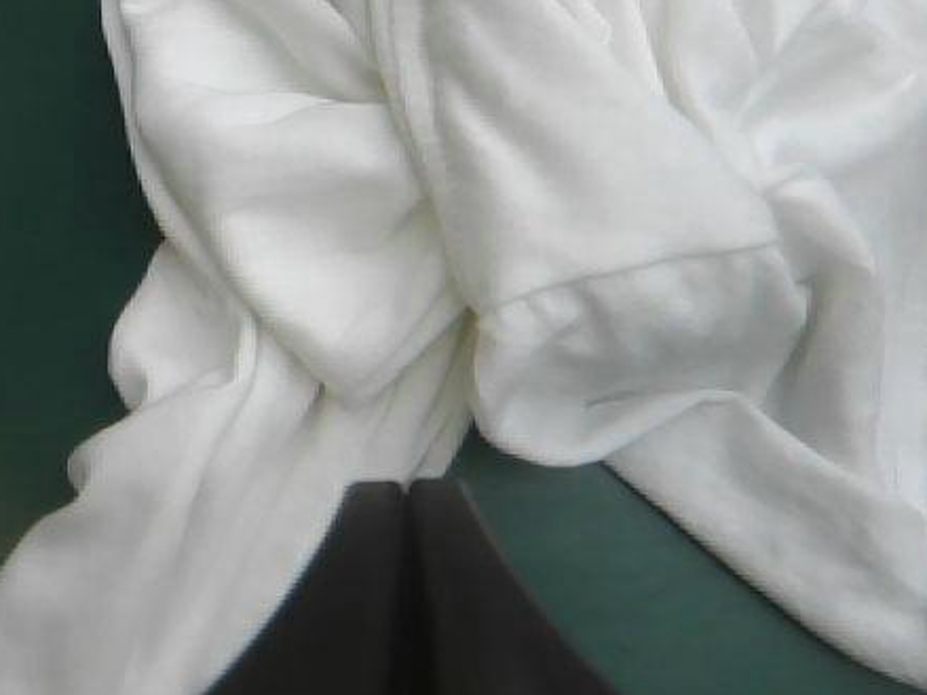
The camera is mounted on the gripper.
Fingertips: closer than 2 inches to the cloth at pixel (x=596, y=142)?
=> No
